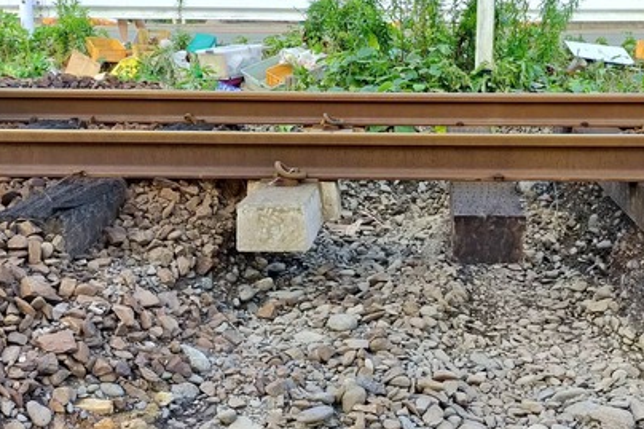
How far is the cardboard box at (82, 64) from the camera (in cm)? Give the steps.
Endpoints: (67, 60), (100, 74)
Physical size ≈ 34.3 cm
Size in pixels = √((100 - 67)² + (74 - 60)²) = 36 px
Focal length ≈ 790 px
Distance from the camera = focal length · physical size / size in pixels = 790 · 34.3 / 36 = 752.7 cm
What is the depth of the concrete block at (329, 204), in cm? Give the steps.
Endpoints: (329, 181), (333, 221)
Physical size ≈ 21.1 cm
Size in pixels = √((333 - 329)² + (221 - 181)²) = 40 px
Distance from the camera = focal length · physical size / size in pixels = 790 · 21.1 / 40 = 416.7 cm
